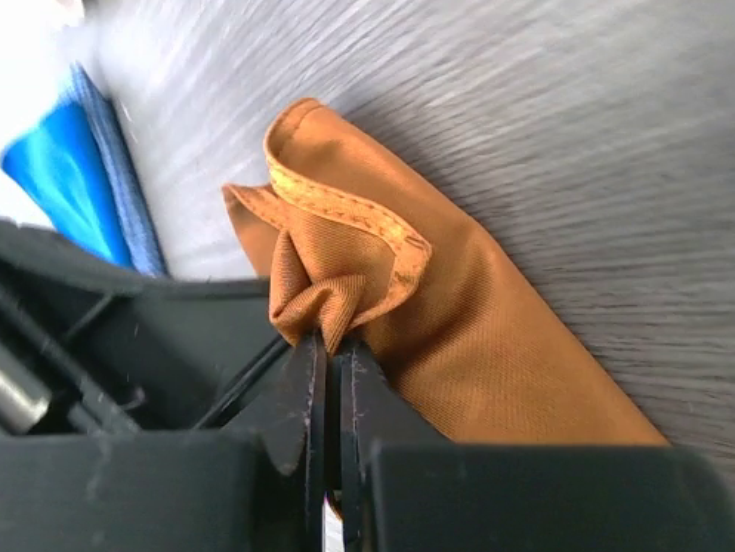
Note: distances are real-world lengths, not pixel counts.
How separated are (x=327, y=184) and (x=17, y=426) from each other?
0.092 metres

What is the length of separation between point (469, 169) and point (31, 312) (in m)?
0.113

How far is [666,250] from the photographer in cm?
11.4

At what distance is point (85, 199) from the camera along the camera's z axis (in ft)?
1.338

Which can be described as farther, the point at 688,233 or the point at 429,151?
the point at 429,151

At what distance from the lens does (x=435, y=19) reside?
14.4 cm

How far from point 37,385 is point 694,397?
139 millimetres

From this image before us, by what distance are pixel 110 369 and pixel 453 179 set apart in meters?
0.101

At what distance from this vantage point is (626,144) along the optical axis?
0.114 meters

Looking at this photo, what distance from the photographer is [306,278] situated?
146mm

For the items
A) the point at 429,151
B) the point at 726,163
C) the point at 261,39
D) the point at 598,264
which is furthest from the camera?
the point at 261,39

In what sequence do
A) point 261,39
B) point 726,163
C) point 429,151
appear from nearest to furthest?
point 726,163 < point 429,151 < point 261,39

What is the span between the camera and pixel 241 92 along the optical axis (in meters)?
0.241

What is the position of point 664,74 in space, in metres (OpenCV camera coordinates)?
(0.053, -0.036, 0.105)

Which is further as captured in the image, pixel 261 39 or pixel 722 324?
pixel 261 39

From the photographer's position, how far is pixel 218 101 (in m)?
0.261

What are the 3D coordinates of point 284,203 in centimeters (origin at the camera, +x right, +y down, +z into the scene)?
(-2.2, -1.9, 15.3)

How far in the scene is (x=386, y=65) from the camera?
0.538 ft

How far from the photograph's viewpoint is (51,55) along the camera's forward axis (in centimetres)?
53.0

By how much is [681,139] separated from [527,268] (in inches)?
1.86

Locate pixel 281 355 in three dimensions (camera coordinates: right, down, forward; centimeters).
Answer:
(-2.3, 2.1, 15.1)

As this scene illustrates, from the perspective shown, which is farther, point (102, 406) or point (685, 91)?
point (102, 406)
